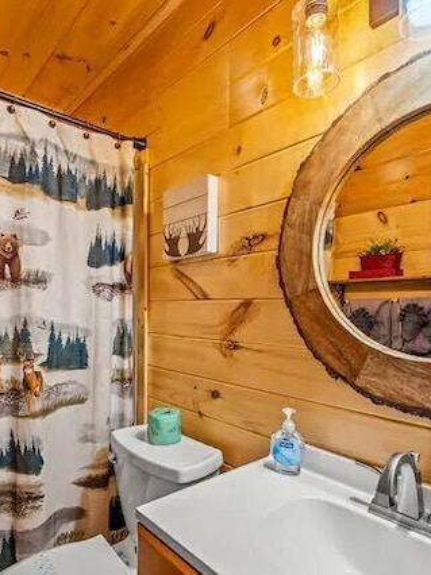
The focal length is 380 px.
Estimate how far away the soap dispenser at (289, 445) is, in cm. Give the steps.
Endpoints: (291, 407), (282, 473)
True size ≈ 16.0 cm
Apparent size = √((291 - 282)² + (473 - 407)²) = 67 px
Distance from the camera = focal length · true size / apparent size = 380 · 16.0 / 67 = 90.7 cm
